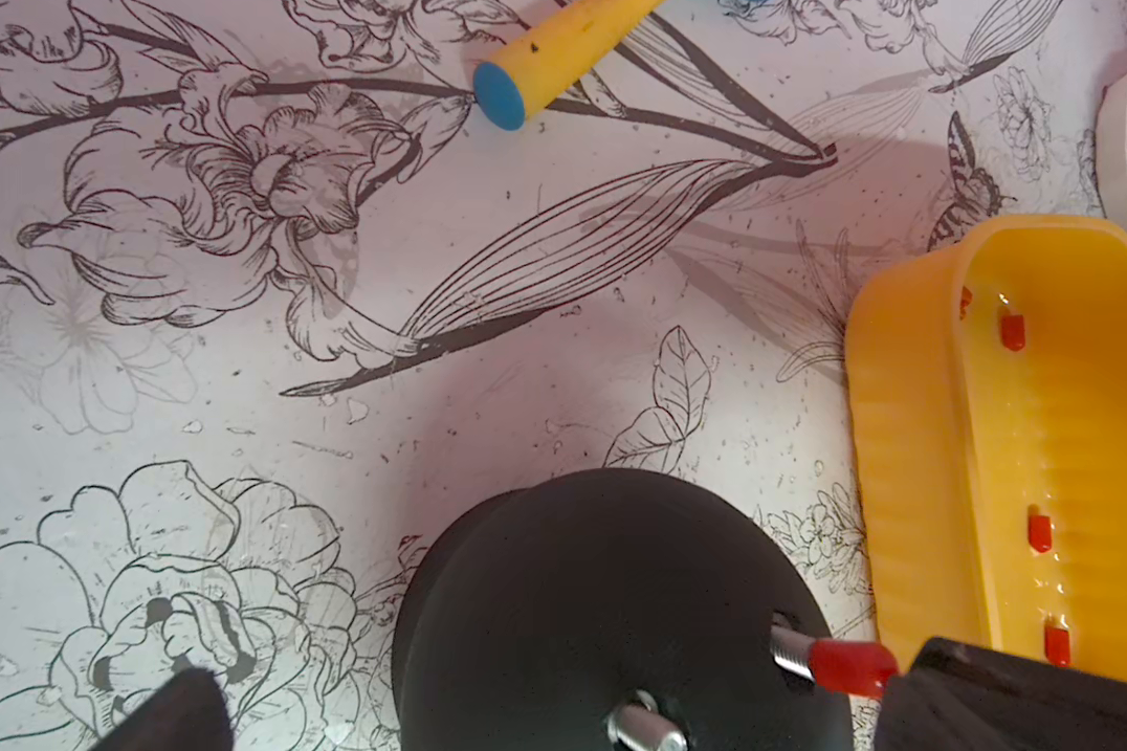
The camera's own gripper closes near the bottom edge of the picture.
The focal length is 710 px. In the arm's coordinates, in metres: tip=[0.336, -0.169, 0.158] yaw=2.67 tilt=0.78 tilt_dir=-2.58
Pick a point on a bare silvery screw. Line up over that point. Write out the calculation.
Bare silvery screw: pixel (636, 725)
Where the gripper would land: (346, 563)
Offset right in the image: about 0.035 m
Offset up in the image: about -0.017 m
Image right, in the arm's axes = (cos(yaw), sin(yaw)) = (cos(2.67), sin(2.67)) = (-0.891, 0.454)
Image up, in the arm's axes = (-sin(yaw), cos(yaw)) = (-0.454, -0.891)
Move = offset right * image right + offset up * image up = 0.035 * (-0.891, 0.454) + (-0.017) * (-0.454, -0.891) = (-0.023, 0.031) m
Goal = tip + move = (0.336, -0.169) + (-0.023, 0.031) = (0.313, -0.138) m
Distance to move = sqrt((-0.023)^2 + 0.031^2) = 0.039 m
Lined up before moving (within 0.02 m)? 0.039 >= 0.02, so no
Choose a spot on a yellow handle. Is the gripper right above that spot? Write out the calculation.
Yellow handle: pixel (538, 66)
Where the gripper would land: (346, 563)
Offset right in the image: about 0.053 m
Offset up in the image: about 0.158 m
Image right, in the arm's axes = (cos(yaw), sin(yaw)) = (cos(2.67), sin(2.67)) = (-0.891, 0.454)
Image up, in the arm's axes = (-sin(yaw), cos(yaw)) = (-0.454, -0.891)
Move = offset right * image right + offset up * image up = 0.053 * (-0.891, 0.454) + 0.158 * (-0.454, -0.891) = (-0.119, -0.117) m
Goal = tip + move = (0.336, -0.169) + (-0.119, -0.117) = (0.217, -0.286) m
Distance to move = sqrt((-0.119)^2 + (-0.117)^2) = 0.167 m
Lined up (within 0.02 m)? 0.167 >= 0.02, so no
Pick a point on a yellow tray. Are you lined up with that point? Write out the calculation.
Yellow tray: pixel (999, 427)
Where the gripper would land: (346, 563)
Offset right in the image: about 0.337 m
Offset up in the image: about 0.044 m
Image right, in the arm's axes = (cos(yaw), sin(yaw)) = (cos(2.67), sin(2.67)) = (-0.891, 0.454)
Image up, in the arm's axes = (-sin(yaw), cos(yaw)) = (-0.454, -0.891)
Move = offset right * image right + offset up * image up = 0.337 * (-0.891, 0.454) + 0.044 * (-0.454, -0.891) = (-0.320, 0.114) m
Goal = tip + move = (0.336, -0.169) + (-0.320, 0.114) = (0.016, -0.055) m
Distance to move = sqrt((-0.320)^2 + 0.114^2) = 0.340 m
Lined up (within 0.02 m)? 0.340 >= 0.02, so no
